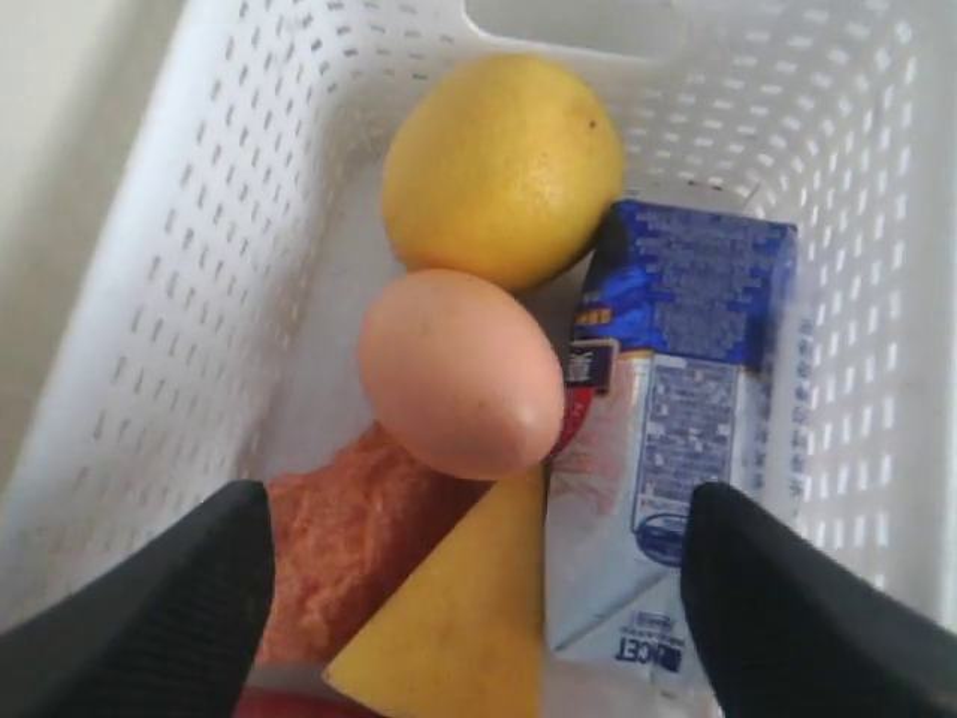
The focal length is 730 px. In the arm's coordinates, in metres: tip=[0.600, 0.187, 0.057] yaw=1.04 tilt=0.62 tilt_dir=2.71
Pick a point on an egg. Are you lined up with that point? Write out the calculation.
Egg: pixel (461, 373)
Going straight down, the gripper lands at: (491, 533)
Error right in the image ≈ -0.007 m
Error up in the image ≈ 0.033 m
Image right, in the arm's axes = (cos(yaw), sin(yaw)) = (cos(1.04), sin(1.04)) = (0.506, 0.862)
Image up, in the arm's axes = (-sin(yaw), cos(yaw)) = (-0.862, 0.506)
Move = error right × image right + error up × image up = -0.007 × (0.506, 0.862) + 0.033 × (-0.862, 0.506) = (-0.032, 0.011) m
Target = tip + move = (0.600, 0.187) + (-0.032, 0.011) = (0.568, 0.198) m
Length of the move = √((-0.032)² + 0.011²) = 0.034 m
Lined up (within 0.02 m)? 0.034 ≥ 0.02, so no
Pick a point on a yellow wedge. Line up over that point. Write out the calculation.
Yellow wedge: pixel (455, 614)
Going straight down, the gripper lands at: (491, 533)
Error right in the image ≈ -0.007 m
Error up in the image ≈ -0.017 m
Image right, in the arm's axes = (cos(yaw), sin(yaw)) = (cos(1.04), sin(1.04)) = (0.506, 0.862)
Image up, in the arm's axes = (-sin(yaw), cos(yaw)) = (-0.862, 0.506)
Move = error right × image right + error up × image up = -0.007 × (0.506, 0.862) + (-0.017) × (-0.862, 0.506) = (0.011, -0.015) m
Target = tip + move = (0.600, 0.187) + (0.011, -0.015) = (0.611, 0.172) m
Length of the move = √(0.011² + (-0.015)²) = 0.019 m
Lined up before moving (within 0.02 m)? 0.019 < 0.02, so yes
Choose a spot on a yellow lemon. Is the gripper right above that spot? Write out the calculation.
Yellow lemon: pixel (503, 166)
Going straight down, the gripper lands at: (491, 533)
Error right in the image ≈ 0.002 m
Error up in the image ≈ 0.081 m
Image right, in the arm's axes = (cos(yaw), sin(yaw)) = (cos(1.04), sin(1.04)) = (0.506, 0.862)
Image up, in the arm's axes = (-sin(yaw), cos(yaw)) = (-0.862, 0.506)
Move = error right × image right + error up × image up = 0.002 × (0.506, 0.862) + 0.081 × (-0.862, 0.506) = (-0.069, 0.043) m
Target = tip + move = (0.600, 0.187) + (-0.069, 0.043) = (0.531, 0.230) m
Length of the move = √((-0.069)² + 0.043²) = 0.081 m
Lined up (within 0.02 m)? 0.081 ≥ 0.02, so no
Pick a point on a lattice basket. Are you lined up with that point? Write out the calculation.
Lattice basket: pixel (135, 268)
Going straight down, the gripper lands at: (491, 533)
Error right in the image ≈ -0.065 m
Error up in the image ≈ 0.046 m
Image right, in the arm's axes = (cos(yaw), sin(yaw)) = (cos(1.04), sin(1.04)) = (0.506, 0.862)
Image up, in the arm's axes = (-sin(yaw), cos(yaw)) = (-0.862, 0.506)
Move = error right × image right + error up × image up = -0.065 × (0.506, 0.862) + 0.046 × (-0.862, 0.506) = (-0.073, -0.033) m
Target = tip + move = (0.600, 0.187) + (-0.073, -0.033) = (0.527, 0.154) m
Length of the move = √((-0.073)² + (-0.033)²) = 0.080 m
Lined up (within 0.02 m)? 0.080 ≥ 0.02, so no
